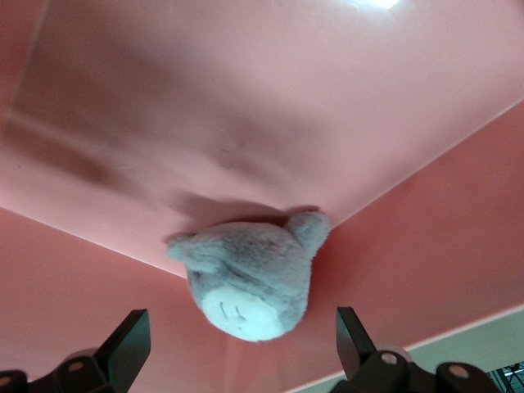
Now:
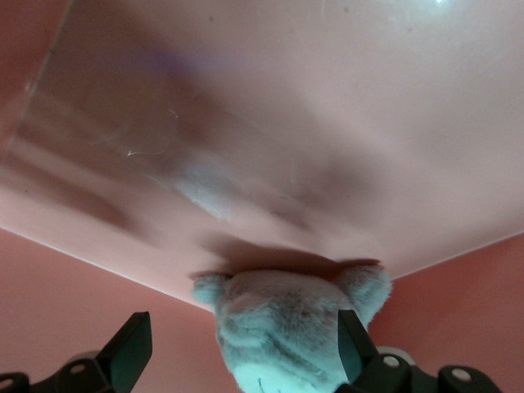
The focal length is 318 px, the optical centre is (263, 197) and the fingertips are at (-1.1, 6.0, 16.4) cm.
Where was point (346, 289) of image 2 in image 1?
[291, 229]
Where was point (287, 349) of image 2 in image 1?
[238, 270]
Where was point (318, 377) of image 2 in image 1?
[265, 291]
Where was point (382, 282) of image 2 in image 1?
[320, 221]
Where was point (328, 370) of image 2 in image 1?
[273, 285]
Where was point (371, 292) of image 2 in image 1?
[310, 229]
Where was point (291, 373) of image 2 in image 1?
[243, 290]
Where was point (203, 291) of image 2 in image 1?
[174, 249]
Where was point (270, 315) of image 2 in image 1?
[222, 245]
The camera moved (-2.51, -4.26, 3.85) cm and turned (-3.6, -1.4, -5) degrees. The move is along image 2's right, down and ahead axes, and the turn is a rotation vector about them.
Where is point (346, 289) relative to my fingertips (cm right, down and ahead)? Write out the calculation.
Match in image 1: (291, 229)
Lens distortion: small
Corrected for the turn = (291, 229) rotated by (3.6, 1.4, 5) degrees = (297, 212)
Shift in y = 212 - 289 = -77 px
Pixels from centre = 212 - 197 = 15 px
Depth = (focal length × move down - pixels from centre × move ahead) / shift = (318 × (-4.26) - 15 × 3.85) / (-77) = (-1354.68 - 57.75) / (-77) = -1412.43 / (-77) = 18.3 cm
Right of the camera = (x - centre x) × depth / focal length = (346 - 263) × 18.3 / 318 = 4.8 cm
Down from the camera = (y - centre y) × depth / focal length = (289 - 197) × 18.3 / 318 = 5.3 cm
From the fingertips = (right, down, depth) - fingertips = (4.8, 5.3, 18.3) - (-1.1, 6.0, 16.4) = (5.9, -0.7, 1.9) cm
Is that point where the fingertips would close? no
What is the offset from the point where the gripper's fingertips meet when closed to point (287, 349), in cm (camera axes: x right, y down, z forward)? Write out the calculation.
Match in image 1: (238, 270)
Lens distortion: small
Corrected for the turn = (238, 270) rotated by (3.6, 1.4, 5) degrees = (241, 247)
Shift in y = 247 - 349 = -102 px
Pixels from centre = 247 - 197 = 50 px
Depth = (focal length × move down - pixels from centre × move ahead) / shift = (318 × (-4.26) - 50 × 3.85) / (-102) = (-1354.68 - 192.5) / (-102) = -1547.18 / (-102) = 15.2 cm
Right of the camera = (x - centre x) × depth / focal length = (287 - 263) × 15.2 / 318 = 1.1 cm
Down from the camera = (y - centre y) × depth / focal length = (349 - 197) × 15.2 / 318 = 7.3 cm
From the fingertips = (right, down, depth) - fingertips = (1.1, 7.3, 15.2) - (-1.1, 6.0, 16.4) = (2.2, 1.3, -1.2) cm
Is that point where the fingertips would close? maybe
